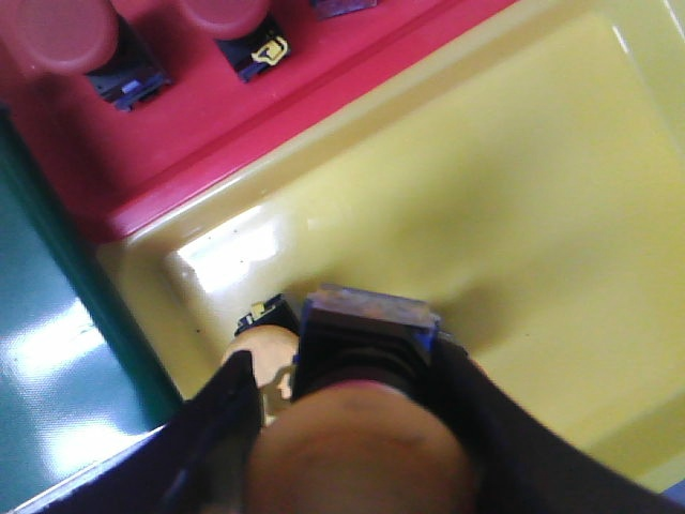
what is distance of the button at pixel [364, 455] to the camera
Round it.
The depth is 8 centimetres.
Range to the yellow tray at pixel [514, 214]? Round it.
The yellow tray at pixel [514, 214] sits about 29 centimetres away.
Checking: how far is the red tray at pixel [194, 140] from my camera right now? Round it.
28 centimetres.
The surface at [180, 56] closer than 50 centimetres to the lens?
yes
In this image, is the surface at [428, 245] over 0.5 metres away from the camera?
no
